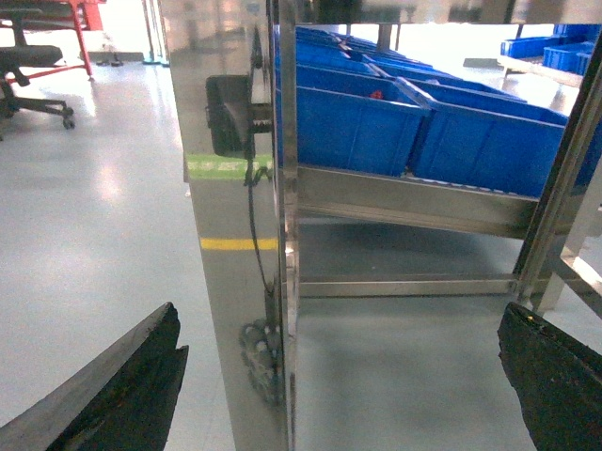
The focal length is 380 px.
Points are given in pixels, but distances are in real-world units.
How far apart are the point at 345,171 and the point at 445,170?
0.241 meters

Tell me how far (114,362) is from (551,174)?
0.914 metres

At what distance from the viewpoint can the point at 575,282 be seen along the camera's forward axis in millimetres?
738

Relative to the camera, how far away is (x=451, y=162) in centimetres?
86.9

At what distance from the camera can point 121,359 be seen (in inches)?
2.97

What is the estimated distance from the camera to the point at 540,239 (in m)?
0.836

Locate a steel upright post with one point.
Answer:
(240, 236)

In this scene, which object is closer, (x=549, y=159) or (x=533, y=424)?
(x=533, y=424)

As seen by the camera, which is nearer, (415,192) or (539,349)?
(539,349)

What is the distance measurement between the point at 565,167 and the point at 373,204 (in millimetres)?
390

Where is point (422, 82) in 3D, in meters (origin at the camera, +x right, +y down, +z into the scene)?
(0.340, -0.448, 1.106)

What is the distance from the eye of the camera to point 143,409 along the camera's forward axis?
0.259 ft

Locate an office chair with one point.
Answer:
(21, 57)

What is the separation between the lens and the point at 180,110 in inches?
5.98

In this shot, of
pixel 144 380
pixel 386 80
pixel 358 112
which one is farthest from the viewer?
pixel 386 80

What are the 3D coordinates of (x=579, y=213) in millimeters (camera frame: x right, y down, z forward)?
(536, -41, 736)

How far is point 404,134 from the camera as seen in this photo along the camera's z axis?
2.702 feet

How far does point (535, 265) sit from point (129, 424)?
3.148 feet

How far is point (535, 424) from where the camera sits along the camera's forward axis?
0.291 ft
